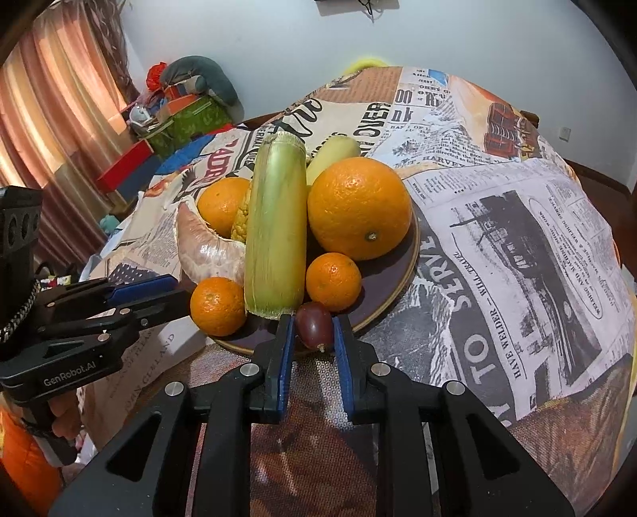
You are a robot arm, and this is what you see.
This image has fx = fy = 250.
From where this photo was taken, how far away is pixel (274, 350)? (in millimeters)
around 91 millimeters
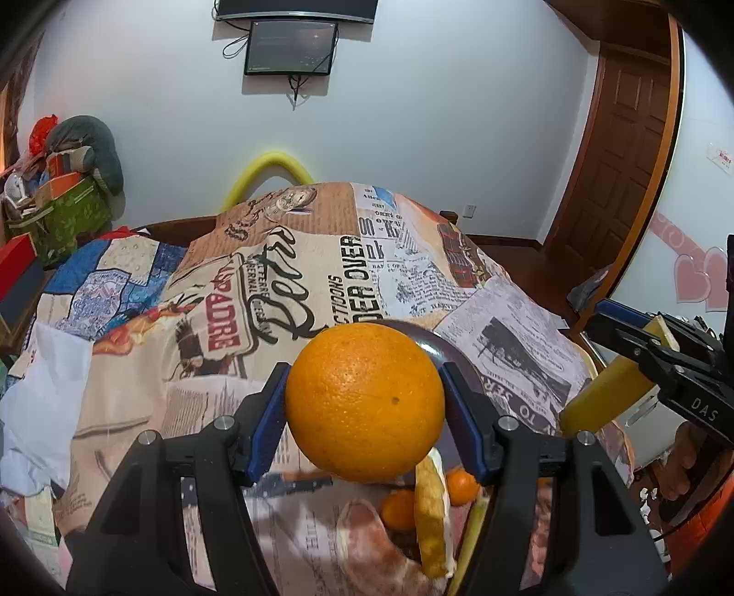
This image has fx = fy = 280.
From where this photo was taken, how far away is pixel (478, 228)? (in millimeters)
around 1923 millimeters
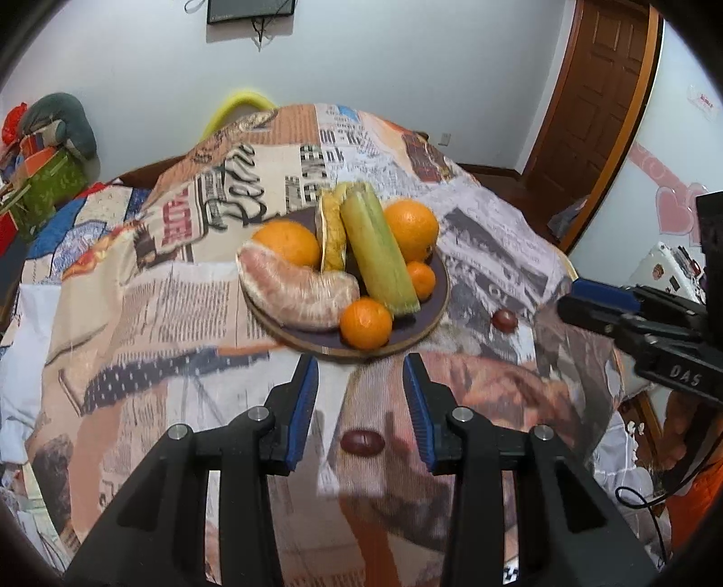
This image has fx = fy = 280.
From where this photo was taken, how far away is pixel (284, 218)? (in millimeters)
around 284 millimeters
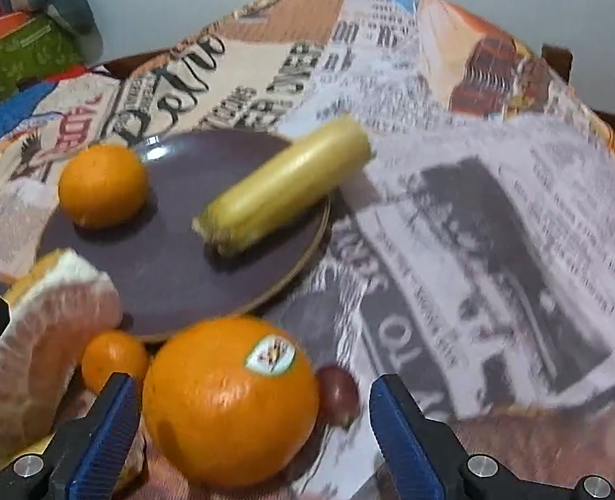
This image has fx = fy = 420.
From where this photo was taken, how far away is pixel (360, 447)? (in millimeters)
around 154 millimeters
